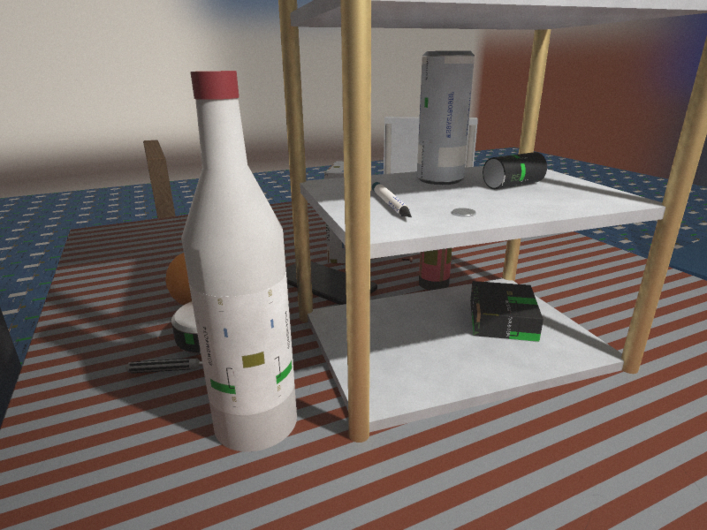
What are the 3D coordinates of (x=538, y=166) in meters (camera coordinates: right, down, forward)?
(0.196, -0.104, 0.487)

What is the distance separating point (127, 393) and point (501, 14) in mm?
491

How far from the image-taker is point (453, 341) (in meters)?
0.53

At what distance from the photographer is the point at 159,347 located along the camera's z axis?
543 millimetres

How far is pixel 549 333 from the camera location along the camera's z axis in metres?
0.54

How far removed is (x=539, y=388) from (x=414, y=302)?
7.81 inches

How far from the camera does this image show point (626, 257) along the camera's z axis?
77.8 centimetres

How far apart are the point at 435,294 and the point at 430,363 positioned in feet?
0.53

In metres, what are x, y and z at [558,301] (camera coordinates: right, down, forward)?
(0.285, 0.051, 0.637)

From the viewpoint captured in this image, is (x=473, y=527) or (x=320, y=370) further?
(x=320, y=370)

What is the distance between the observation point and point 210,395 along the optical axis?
38.7 centimetres

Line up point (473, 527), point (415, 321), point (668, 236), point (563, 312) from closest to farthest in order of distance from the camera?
1. point (473, 527)
2. point (668, 236)
3. point (415, 321)
4. point (563, 312)

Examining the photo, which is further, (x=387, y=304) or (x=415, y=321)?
(x=387, y=304)

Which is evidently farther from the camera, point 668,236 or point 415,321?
point 415,321

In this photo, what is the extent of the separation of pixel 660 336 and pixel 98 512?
23.90 inches

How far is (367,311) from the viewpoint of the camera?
0.35 metres

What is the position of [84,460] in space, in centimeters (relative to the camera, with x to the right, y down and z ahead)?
(-22.7, 16.5, 38.8)

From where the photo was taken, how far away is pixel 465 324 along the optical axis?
56.1cm

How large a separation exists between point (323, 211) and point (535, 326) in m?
0.28

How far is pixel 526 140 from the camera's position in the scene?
1.952 ft

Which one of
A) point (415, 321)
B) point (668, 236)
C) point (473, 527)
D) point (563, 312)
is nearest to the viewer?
point (473, 527)

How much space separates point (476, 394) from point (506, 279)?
275 millimetres

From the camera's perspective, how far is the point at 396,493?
356mm
